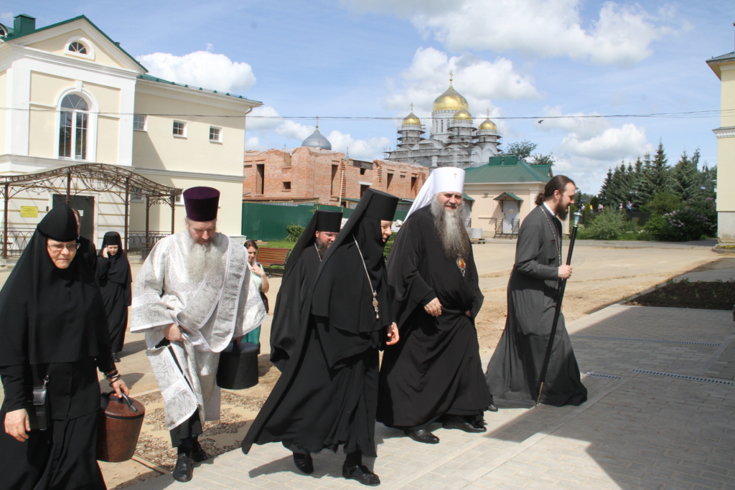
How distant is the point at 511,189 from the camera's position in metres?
45.2

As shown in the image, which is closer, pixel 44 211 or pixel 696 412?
pixel 696 412

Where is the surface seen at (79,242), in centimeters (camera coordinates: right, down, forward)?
(-143, -1, 290)

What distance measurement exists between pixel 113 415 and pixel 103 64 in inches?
810

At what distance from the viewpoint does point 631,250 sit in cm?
2759

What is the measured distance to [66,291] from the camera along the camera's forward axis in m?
2.78

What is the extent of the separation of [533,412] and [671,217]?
112 feet

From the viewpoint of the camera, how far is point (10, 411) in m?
2.59

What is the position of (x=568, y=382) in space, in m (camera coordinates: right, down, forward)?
(1.71, 1.17, 4.94)

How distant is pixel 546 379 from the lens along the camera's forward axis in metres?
4.95

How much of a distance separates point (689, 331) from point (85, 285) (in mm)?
8288

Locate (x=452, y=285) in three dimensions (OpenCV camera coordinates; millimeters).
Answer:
(646, 311, 4426)

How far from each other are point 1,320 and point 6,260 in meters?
17.3

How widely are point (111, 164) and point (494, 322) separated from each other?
1595 centimetres

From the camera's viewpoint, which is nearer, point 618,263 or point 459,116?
point 618,263

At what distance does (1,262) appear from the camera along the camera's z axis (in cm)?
1728

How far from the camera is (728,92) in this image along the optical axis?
2628 centimetres

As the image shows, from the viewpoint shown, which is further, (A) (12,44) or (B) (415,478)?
(A) (12,44)

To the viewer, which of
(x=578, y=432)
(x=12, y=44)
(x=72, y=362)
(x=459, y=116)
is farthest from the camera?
(x=459, y=116)

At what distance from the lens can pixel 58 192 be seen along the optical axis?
19.5 m

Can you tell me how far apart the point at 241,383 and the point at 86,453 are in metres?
1.15

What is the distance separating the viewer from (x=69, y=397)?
9.16 ft

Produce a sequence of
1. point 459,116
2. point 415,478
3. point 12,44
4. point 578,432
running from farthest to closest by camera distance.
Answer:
point 459,116 > point 12,44 > point 578,432 > point 415,478
